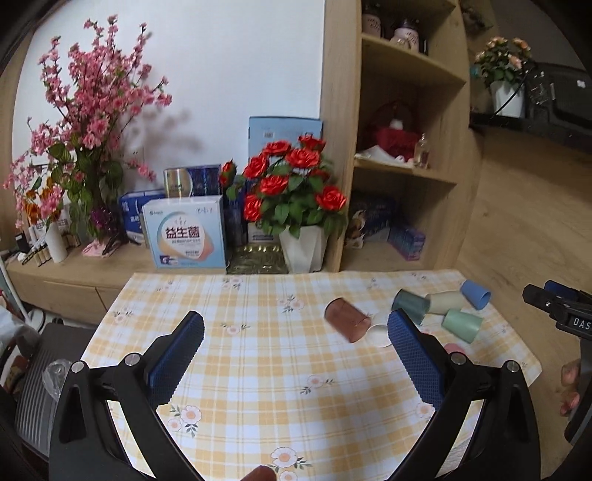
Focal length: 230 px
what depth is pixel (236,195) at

About 60.2 centimeters

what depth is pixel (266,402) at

About 33.4 centimeters

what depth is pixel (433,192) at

About 75.8 centimeters

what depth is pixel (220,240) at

About 71.7 centimeters

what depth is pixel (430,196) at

About 77.4 centimeters

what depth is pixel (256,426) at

About 28.7 centimeters

